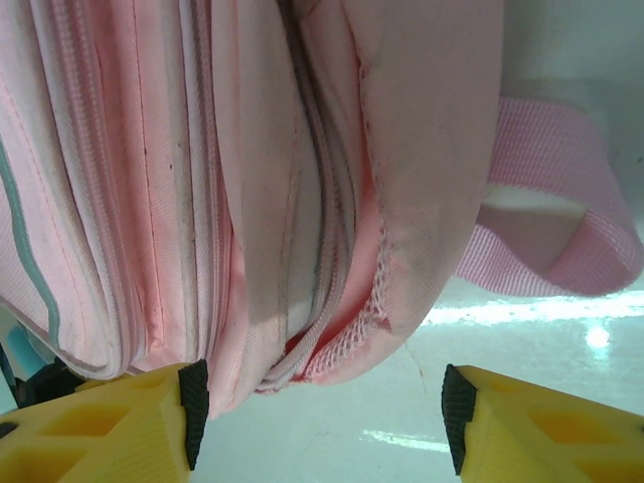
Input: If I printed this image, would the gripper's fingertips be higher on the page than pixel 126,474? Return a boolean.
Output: True.
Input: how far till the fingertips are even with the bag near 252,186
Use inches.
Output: 1.3 in more.
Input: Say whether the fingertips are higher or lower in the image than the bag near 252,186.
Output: In the image, the fingertips appear lower than the bag near 252,186.
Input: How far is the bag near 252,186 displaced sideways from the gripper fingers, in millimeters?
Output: Best guess: 20 mm left.
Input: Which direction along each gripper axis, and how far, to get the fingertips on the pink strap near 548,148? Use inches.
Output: It's 2.4 in right, 1.8 in up and 1.6 in forward.
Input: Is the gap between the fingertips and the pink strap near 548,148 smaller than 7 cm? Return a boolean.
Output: false
